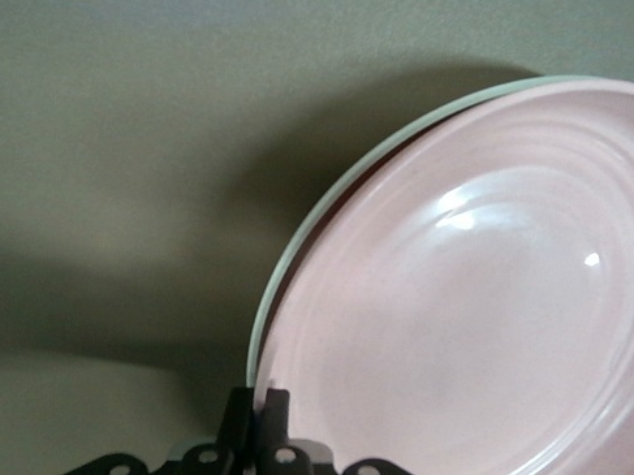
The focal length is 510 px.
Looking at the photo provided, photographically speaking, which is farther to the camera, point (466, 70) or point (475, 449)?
point (475, 449)

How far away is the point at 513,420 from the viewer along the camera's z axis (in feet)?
0.649

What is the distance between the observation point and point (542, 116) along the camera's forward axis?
0.145 meters

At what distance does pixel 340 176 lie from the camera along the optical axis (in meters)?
0.168

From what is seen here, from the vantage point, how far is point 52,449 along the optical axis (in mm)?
181

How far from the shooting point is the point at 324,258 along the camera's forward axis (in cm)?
14.8

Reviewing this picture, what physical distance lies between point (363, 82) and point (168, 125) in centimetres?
6.1

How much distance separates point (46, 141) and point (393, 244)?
0.348 feet

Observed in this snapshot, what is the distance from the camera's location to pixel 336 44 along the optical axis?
151 millimetres

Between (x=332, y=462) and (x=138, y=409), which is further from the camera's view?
(x=138, y=409)

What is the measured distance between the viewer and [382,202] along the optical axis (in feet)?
0.474

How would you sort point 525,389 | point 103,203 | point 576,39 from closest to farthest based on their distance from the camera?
point 103,203, point 576,39, point 525,389

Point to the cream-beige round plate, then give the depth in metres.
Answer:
(383, 163), 0.147 metres

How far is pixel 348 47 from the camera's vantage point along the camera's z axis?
0.152m

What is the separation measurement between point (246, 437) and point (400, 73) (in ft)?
0.384

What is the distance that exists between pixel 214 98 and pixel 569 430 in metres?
0.188

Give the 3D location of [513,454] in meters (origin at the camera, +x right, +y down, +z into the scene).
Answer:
(0.078, 0.087, 0.202)

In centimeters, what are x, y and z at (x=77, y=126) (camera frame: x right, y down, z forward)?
(-6.8, -3.1, 14.0)
